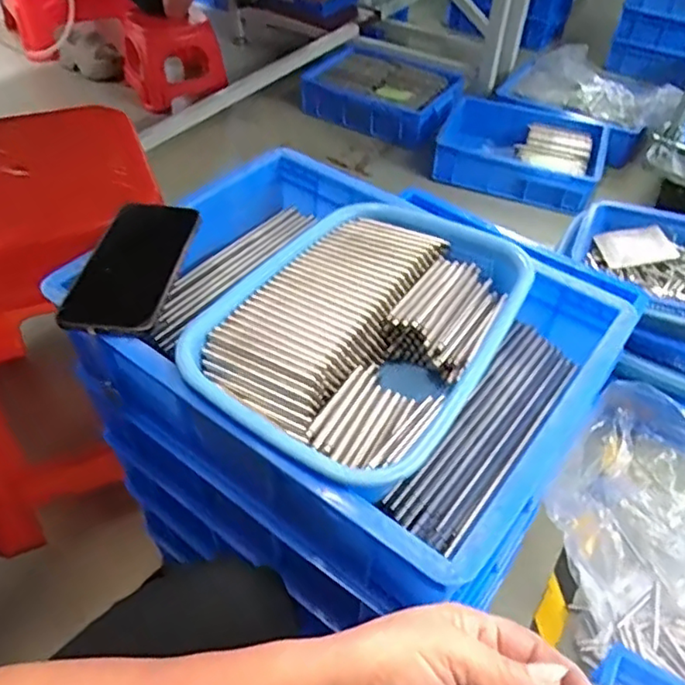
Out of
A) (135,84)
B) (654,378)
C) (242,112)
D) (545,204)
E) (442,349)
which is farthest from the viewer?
(135,84)

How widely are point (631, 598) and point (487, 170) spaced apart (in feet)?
3.438

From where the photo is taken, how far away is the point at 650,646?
30.85 inches

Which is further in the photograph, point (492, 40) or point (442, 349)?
point (492, 40)

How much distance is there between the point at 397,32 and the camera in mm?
2089

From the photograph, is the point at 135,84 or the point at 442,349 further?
the point at 135,84

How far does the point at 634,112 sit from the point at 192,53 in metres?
1.275

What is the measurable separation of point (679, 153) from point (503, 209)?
0.408 m

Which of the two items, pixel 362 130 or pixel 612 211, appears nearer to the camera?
pixel 612 211

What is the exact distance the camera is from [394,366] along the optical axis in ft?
1.774

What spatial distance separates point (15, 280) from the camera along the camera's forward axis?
607mm

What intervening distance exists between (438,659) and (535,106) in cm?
166.2

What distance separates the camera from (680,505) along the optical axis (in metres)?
0.917

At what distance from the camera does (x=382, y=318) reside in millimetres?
515

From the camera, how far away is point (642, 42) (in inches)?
78.88

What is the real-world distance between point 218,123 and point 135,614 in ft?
4.755

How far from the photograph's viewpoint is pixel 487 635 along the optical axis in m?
0.317

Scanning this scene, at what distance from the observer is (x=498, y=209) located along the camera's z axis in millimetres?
1562

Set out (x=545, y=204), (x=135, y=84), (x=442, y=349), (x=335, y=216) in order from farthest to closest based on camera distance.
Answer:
(x=135, y=84) > (x=545, y=204) > (x=335, y=216) > (x=442, y=349)

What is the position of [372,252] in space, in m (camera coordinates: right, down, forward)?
(0.028, -0.084, 0.564)

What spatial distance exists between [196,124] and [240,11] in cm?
84.1

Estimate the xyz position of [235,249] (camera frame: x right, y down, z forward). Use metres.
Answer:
(-0.112, -0.097, 0.637)

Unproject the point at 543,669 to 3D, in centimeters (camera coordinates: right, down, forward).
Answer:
(9.9, 16.0, 29.9)
